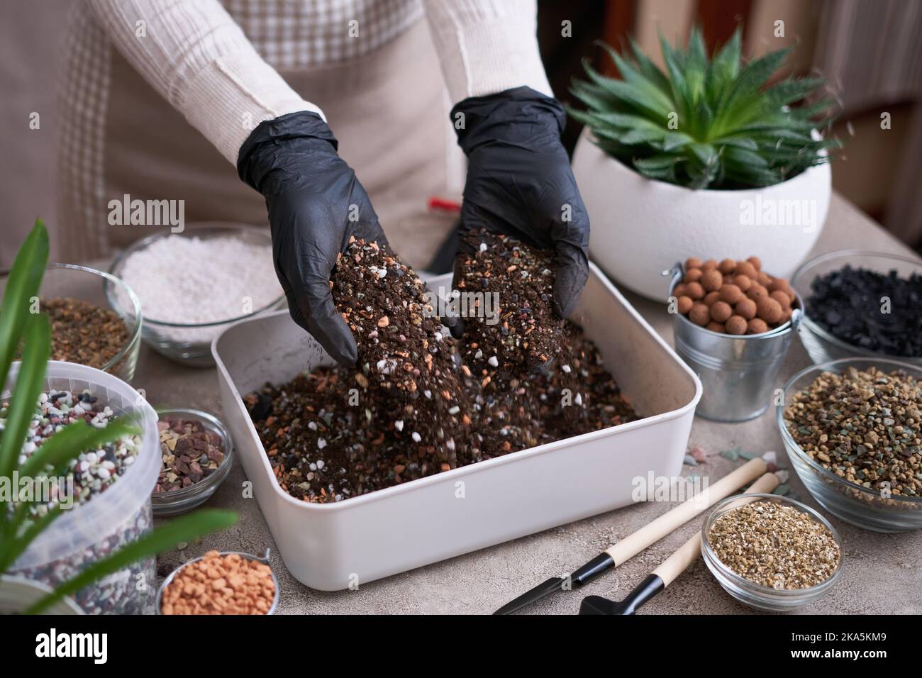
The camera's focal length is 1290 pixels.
<question>How much is the distance from the white plastic container seen at 474,486 to the white ceramic pot seen at 692,220 (cm)? Leave out the unit.</question>
<answer>33.7</answer>
<question>The white ceramic pot seen at 692,220 or the wooden handled tool seen at 642,535: which one is nearer the camera?</question>
<answer>wooden handled tool</answer>
<question>Estimate the physical length of the white plastic container seen at 474,486 from the picture. (in cm) Leave out the unit.</question>
<answer>30.5</answer>
